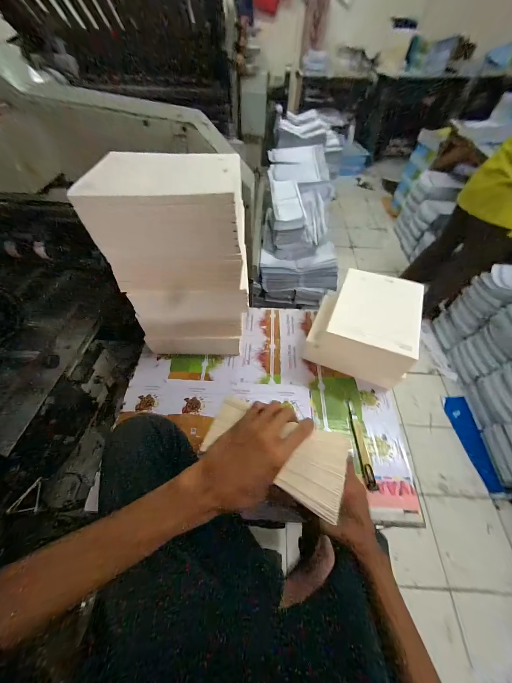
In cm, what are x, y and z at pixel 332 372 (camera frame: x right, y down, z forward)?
(18.5, 7.5, 59.3)

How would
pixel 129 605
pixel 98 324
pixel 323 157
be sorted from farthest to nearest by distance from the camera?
pixel 323 157 > pixel 98 324 > pixel 129 605

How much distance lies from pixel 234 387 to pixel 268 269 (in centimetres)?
57.6

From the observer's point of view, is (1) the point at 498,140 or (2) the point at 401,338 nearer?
(2) the point at 401,338

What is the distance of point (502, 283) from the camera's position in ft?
3.865

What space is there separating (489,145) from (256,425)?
7.854 feet

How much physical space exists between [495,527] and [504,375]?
64.4 cm

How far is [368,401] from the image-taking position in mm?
555

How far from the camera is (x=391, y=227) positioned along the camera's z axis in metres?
2.357

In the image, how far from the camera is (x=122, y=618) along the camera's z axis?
0.294 m

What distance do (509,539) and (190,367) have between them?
1.455m

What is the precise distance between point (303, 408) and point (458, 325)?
53.94 inches

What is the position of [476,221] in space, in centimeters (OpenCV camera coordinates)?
(112.0, -60.9, 125.1)

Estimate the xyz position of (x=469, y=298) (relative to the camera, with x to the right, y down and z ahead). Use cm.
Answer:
(115.8, -23.5, 133.6)

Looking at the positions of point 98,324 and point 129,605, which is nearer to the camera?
point 129,605

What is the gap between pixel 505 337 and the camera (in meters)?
1.144

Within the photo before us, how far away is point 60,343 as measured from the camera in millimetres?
492

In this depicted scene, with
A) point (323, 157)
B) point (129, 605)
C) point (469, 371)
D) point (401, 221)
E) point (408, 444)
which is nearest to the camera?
point (129, 605)

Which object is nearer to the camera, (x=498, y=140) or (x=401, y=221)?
(x=498, y=140)

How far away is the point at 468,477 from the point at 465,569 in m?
0.352

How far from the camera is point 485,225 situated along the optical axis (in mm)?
1208

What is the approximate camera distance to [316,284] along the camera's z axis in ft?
3.321

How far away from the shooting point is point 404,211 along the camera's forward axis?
205.7 cm
